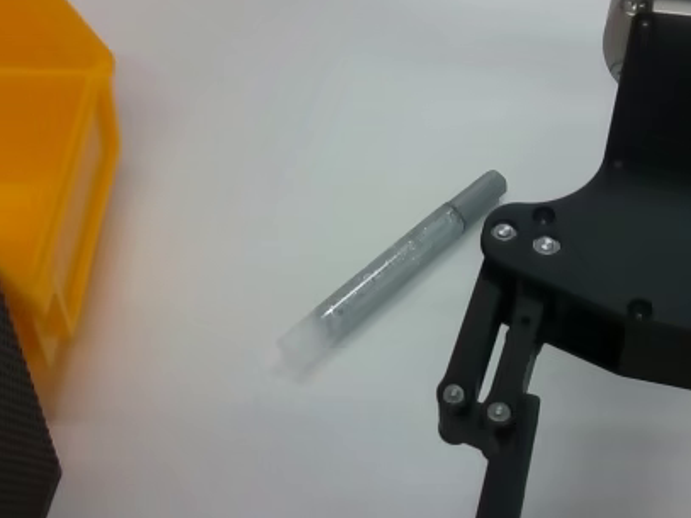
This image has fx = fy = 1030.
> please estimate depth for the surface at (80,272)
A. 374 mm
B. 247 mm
A
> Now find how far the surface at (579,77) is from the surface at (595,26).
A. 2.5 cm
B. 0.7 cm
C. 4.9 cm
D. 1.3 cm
C
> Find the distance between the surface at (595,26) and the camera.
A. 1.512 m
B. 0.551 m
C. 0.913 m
B
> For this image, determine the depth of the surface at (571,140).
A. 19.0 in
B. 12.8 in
A
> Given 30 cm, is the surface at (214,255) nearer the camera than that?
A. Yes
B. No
B
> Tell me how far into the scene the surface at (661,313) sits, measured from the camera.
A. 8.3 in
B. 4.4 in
A
